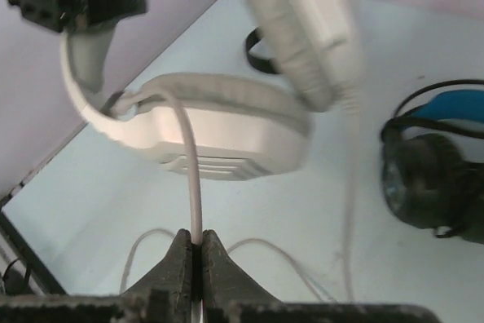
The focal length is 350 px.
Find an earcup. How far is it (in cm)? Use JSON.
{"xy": [221, 93], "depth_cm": 19.1}
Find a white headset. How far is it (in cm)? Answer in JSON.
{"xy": [250, 121], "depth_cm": 19.0}
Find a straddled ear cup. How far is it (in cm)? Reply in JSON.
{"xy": [423, 171], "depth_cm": 34.3}
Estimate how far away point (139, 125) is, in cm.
21.4
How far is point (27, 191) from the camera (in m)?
0.631
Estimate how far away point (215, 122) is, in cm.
19.0
